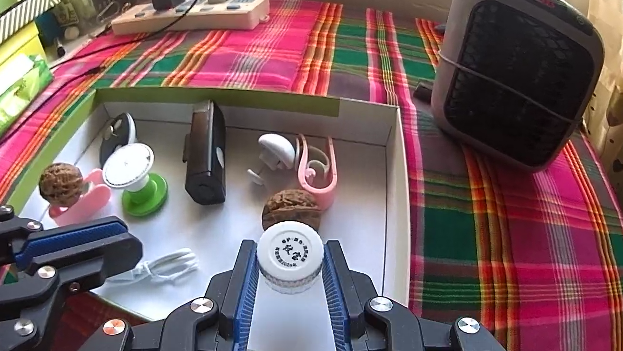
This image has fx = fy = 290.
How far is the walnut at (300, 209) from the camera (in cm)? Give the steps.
Real span ≈ 2.8 cm
Edge pixels: (263, 209), (321, 209)
Apparent span = 321 − 263 = 58 px
Distance = focal length × real span ÷ apparent span = 290 × 2.8 ÷ 58 = 14.0 cm
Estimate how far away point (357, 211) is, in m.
0.16
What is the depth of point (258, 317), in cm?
12.9
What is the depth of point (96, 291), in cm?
13.3
